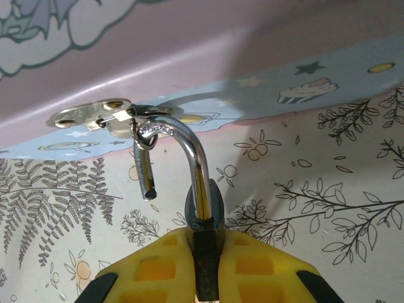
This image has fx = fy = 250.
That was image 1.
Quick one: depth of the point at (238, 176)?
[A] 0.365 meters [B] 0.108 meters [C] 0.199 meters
[B] 0.108 meters
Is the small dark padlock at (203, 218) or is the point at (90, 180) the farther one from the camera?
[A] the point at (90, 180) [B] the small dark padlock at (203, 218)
[A] the point at (90, 180)
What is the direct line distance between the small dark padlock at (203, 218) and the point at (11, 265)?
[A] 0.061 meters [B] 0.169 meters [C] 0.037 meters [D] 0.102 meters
[B] 0.169 meters
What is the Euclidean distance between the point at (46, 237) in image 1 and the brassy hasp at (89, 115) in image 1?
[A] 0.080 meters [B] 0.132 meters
[B] 0.132 meters
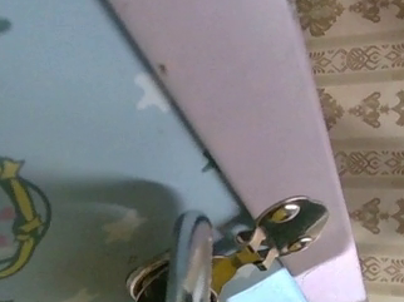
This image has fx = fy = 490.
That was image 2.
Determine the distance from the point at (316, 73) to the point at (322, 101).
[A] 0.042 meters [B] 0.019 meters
[A] 0.042 meters
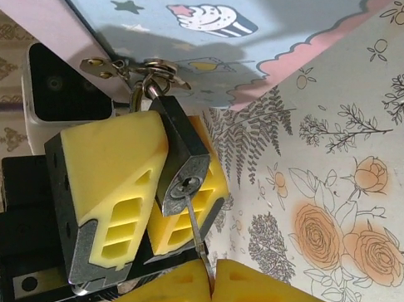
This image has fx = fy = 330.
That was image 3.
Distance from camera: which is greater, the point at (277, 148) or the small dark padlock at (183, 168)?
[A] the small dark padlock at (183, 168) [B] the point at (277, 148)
[B] the point at (277, 148)
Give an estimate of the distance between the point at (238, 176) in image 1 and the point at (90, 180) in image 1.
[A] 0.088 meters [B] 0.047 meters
[A] 0.088 meters
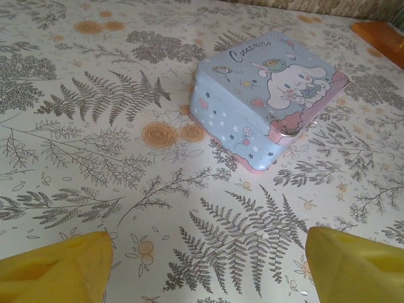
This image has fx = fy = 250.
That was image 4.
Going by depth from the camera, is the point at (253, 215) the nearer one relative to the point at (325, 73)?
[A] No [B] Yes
[B] Yes
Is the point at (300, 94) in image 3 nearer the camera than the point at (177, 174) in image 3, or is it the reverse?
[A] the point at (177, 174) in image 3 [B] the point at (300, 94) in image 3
[A] the point at (177, 174) in image 3
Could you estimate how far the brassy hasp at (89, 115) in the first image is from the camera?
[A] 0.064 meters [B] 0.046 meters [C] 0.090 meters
[A] 0.064 meters
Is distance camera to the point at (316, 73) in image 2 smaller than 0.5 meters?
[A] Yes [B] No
[B] No
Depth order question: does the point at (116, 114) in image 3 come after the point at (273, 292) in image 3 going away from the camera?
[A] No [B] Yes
[B] Yes
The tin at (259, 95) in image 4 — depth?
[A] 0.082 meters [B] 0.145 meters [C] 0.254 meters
[C] 0.254 meters
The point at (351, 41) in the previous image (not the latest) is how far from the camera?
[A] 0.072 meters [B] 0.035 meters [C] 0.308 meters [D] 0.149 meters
[D] 0.149 meters
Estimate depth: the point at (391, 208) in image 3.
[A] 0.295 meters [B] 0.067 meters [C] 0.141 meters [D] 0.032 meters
[C] 0.141 meters
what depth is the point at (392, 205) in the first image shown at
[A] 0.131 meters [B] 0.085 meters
[B] 0.085 meters
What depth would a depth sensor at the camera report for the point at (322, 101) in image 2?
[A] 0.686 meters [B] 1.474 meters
[A] 0.686 meters
